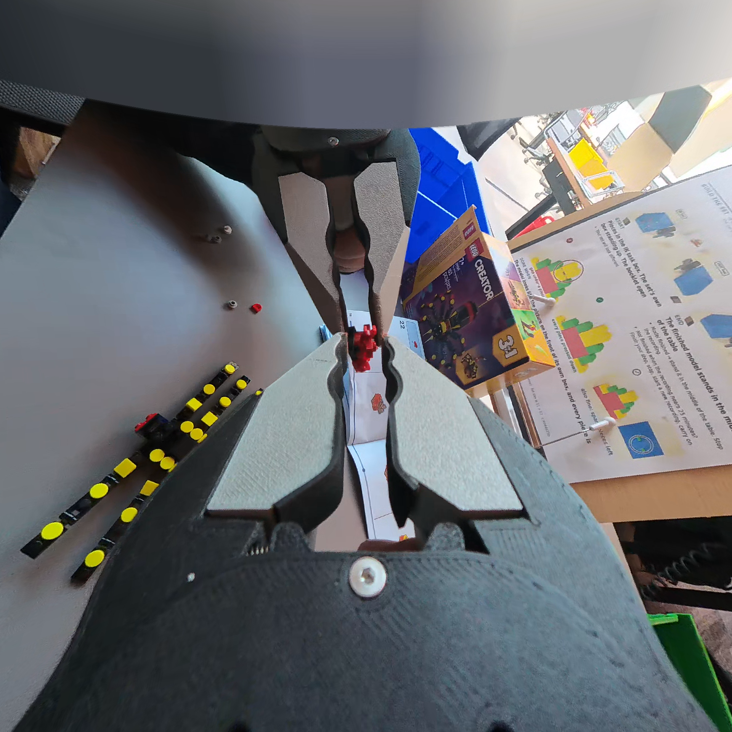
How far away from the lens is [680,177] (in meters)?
2.441

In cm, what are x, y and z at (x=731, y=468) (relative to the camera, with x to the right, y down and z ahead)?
(30.5, 8.6, 25.7)

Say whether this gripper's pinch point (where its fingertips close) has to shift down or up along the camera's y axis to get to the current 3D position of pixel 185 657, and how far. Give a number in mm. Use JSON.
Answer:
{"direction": "down", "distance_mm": 53}

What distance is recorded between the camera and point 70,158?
267mm

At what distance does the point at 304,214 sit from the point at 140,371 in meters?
0.174

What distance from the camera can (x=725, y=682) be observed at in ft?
5.098

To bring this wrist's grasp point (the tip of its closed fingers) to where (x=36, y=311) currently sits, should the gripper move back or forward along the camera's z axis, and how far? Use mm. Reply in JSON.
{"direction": "forward", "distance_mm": 59}

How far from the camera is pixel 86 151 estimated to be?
27.8 cm

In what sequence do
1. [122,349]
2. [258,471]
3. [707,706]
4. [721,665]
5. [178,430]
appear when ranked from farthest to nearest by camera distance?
[721,665] > [707,706] > [122,349] > [178,430] > [258,471]

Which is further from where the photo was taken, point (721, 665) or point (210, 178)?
point (721, 665)

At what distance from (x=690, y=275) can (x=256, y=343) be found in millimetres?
434

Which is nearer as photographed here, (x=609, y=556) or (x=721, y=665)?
(x=609, y=556)

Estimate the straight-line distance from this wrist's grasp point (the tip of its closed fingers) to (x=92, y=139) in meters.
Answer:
0.347

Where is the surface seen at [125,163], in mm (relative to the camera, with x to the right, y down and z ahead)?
(-230, -194, 294)

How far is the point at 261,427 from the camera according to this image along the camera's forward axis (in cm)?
8.4

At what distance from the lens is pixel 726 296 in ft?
0.948

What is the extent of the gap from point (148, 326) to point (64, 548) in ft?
0.502

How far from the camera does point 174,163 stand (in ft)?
1.058

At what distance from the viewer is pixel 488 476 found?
71 mm

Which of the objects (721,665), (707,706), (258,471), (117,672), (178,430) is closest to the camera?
(117,672)

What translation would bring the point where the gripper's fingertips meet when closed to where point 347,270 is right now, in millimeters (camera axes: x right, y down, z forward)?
(-15, -63, 96)

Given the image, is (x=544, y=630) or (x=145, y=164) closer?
(x=544, y=630)

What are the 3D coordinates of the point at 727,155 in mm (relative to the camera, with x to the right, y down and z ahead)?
(3704, -2156, 3149)

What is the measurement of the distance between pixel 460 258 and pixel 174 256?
0.293 metres

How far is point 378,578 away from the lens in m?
0.051

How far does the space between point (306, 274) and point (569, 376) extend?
0.312 metres

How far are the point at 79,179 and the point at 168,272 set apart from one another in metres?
0.105
